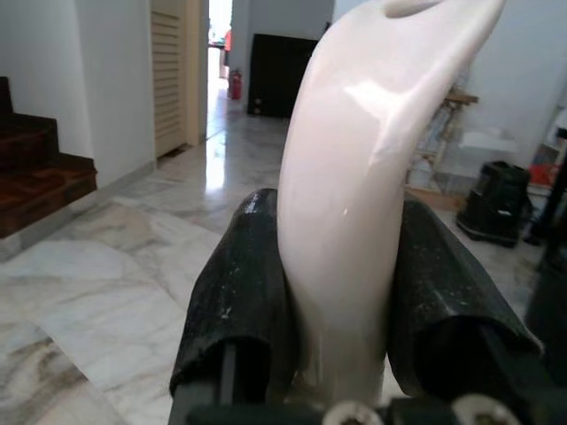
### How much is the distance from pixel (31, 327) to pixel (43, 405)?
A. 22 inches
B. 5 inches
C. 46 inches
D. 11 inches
D. 11 inches

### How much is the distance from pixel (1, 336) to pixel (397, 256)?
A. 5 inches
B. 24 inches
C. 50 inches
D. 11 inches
C. 50 inches

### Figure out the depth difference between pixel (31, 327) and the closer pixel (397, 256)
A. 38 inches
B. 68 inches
A. 38 inches

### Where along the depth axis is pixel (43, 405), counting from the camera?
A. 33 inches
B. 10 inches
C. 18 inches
A. 33 inches

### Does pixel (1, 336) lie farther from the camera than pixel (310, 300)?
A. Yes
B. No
A. Yes

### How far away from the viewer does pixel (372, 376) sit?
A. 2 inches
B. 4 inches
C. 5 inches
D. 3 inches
D. 3 inches

